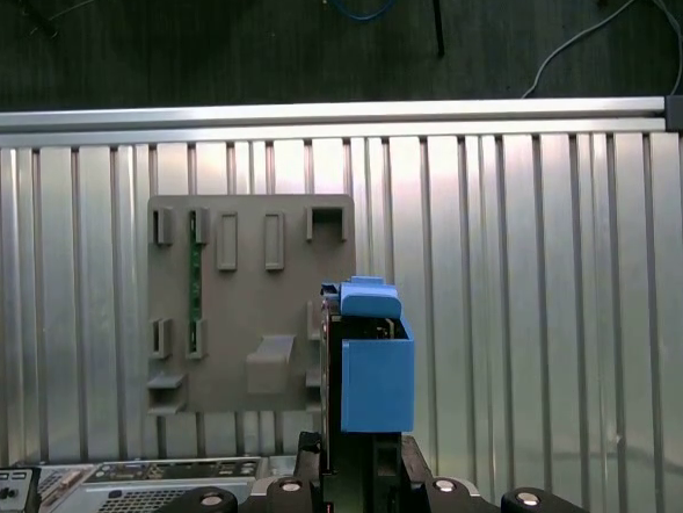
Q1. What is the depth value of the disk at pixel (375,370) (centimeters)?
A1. 11.5 centimeters.

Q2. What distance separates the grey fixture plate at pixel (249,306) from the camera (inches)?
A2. 17.8 inches.

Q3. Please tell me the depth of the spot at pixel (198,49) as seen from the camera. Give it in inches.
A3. 49.8 inches.

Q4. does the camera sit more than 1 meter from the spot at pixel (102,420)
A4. Nope.

